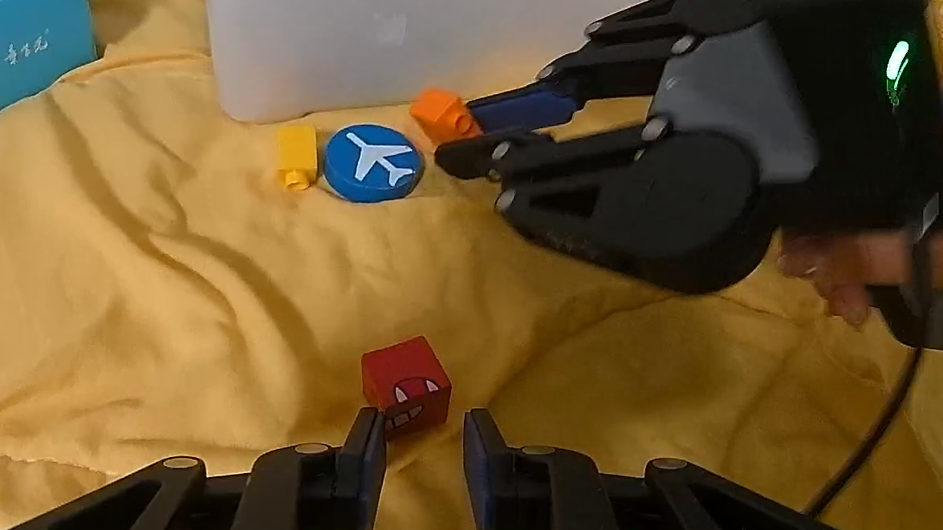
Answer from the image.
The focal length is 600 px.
Suppose you trimmed away the left half of the picture. Would most of the yellow cloth @ 62,279 remain?
Options: no | yes
=> no
With 12 o'clock as straight ahead, which is closer to the direction of the yellow cloth @ 62,279 for a viewer in front of the camera looking back at it: 3 o'clock or 9 o'clock?
Options: 3 o'clock | 9 o'clock
=> 3 o'clock
